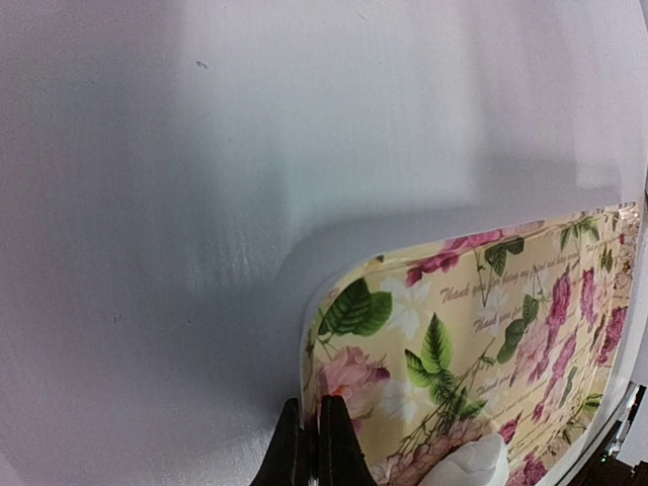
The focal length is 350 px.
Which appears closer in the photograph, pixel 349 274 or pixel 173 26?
pixel 173 26

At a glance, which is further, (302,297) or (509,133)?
(509,133)

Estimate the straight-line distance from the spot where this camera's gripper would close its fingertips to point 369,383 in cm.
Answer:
1.9

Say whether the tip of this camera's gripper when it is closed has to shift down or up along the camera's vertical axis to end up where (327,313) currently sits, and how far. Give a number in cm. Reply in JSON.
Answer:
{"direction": "up", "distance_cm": 3.1}

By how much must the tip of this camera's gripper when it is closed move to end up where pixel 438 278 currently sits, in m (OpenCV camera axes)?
(0.039, -0.038, 0.012)

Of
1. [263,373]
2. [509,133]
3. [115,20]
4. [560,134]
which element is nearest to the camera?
[115,20]

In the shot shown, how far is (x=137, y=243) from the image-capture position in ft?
0.236

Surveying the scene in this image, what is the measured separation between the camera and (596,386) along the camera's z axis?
21.5 centimetres

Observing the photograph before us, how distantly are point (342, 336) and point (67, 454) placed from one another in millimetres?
89

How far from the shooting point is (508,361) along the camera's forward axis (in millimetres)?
134

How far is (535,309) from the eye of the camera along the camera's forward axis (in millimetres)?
138

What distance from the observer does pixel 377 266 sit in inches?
3.76

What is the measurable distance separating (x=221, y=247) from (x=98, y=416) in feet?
0.190

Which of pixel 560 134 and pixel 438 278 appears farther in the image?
pixel 560 134

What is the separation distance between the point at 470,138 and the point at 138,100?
0.349ft

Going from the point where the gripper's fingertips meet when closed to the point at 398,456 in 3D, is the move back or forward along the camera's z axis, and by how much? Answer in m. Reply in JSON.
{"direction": "forward", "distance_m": 0.019}

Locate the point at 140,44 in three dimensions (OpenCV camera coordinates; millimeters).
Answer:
(-41, -45, 65)

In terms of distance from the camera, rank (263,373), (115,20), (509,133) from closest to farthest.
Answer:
1. (115,20)
2. (263,373)
3. (509,133)

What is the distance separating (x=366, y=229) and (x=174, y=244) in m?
0.052

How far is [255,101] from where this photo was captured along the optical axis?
0.079 m

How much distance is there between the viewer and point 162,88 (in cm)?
6.9

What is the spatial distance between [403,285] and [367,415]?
4.5 cm

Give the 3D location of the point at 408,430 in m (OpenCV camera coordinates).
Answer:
(0.035, 0.073, 0.112)

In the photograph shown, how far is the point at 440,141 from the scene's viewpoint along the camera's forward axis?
0.106m

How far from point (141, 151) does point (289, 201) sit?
3.8 centimetres

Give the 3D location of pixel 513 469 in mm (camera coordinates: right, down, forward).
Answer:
(136, 159, 172)

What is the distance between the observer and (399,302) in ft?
0.329
